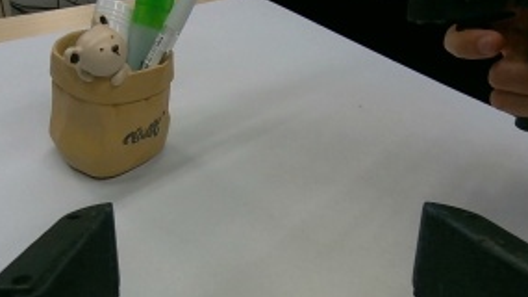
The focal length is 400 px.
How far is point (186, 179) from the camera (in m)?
0.30
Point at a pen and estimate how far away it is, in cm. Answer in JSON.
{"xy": [149, 23], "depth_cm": 25.6}
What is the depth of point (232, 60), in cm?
45.6
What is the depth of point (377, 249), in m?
0.28
